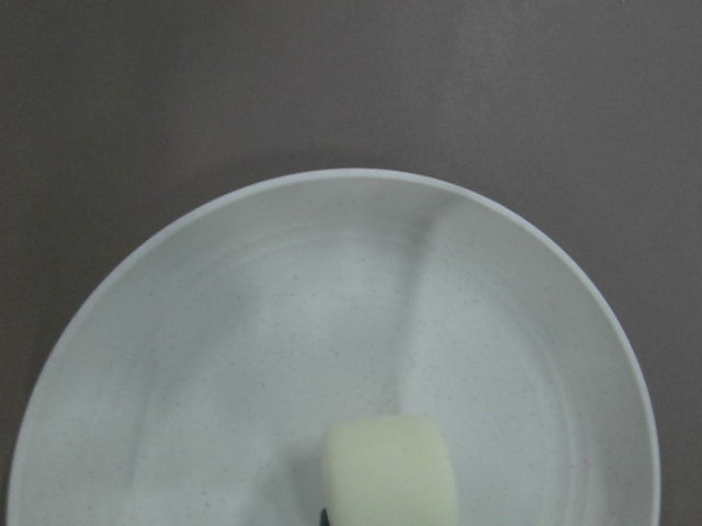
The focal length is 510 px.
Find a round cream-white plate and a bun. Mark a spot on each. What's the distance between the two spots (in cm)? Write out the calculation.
Round cream-white plate: at (219, 328), depth: about 18.2 cm
Bun: at (389, 475), depth: about 12.1 cm
Offset across the image: about 6.2 cm
Depth offset = 18.2 - 12.1 = 6.1 cm
Distance = sqrt(offset across the image^2 + depth offset^2) = sqrt(6.2^2 + 6.1^2) = 8.7 cm
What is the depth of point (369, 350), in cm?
19.0
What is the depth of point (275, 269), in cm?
18.4
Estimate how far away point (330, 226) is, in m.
0.182
